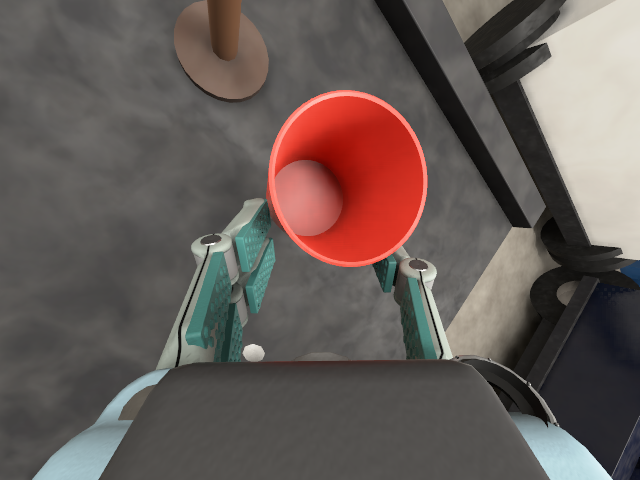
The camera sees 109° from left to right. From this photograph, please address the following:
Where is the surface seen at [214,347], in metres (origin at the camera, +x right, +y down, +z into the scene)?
(-0.028, 0.028, 0.061)

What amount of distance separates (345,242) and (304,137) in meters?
0.060

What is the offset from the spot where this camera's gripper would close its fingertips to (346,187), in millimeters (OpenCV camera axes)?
(20, -40, 33)

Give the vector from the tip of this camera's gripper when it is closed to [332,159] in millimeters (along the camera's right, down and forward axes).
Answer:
(9, -56, 21)

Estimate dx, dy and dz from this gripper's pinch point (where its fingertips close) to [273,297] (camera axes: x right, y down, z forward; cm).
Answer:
(-5.2, 6.3, 13.3)

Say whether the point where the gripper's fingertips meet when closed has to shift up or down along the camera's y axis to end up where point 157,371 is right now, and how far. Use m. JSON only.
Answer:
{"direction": "down", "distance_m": 0.023}

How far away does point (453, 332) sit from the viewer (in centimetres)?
181.5

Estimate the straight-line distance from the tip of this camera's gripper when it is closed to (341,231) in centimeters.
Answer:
2.6

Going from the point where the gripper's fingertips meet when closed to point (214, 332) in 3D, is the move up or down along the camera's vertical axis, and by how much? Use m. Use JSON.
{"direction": "down", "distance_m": 0.023}

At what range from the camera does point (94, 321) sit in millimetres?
206

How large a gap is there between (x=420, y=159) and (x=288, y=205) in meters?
0.092

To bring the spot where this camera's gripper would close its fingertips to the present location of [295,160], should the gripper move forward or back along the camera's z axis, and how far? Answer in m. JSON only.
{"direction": "forward", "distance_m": 0.026}

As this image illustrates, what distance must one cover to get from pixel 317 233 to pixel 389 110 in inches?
3.78

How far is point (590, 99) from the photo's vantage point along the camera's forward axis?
111.7cm

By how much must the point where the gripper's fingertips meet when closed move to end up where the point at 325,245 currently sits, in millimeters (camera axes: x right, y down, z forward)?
(4, 0, -2)

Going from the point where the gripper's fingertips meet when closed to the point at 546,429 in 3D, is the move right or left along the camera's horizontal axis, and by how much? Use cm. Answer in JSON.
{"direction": "right", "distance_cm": 3.5}

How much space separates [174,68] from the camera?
205 mm

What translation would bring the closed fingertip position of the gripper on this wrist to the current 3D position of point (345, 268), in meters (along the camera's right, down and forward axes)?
(0.034, 0.034, 0.164)

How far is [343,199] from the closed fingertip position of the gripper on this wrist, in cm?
5.6

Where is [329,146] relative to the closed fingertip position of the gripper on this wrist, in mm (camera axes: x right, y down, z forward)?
(7, -58, 5)
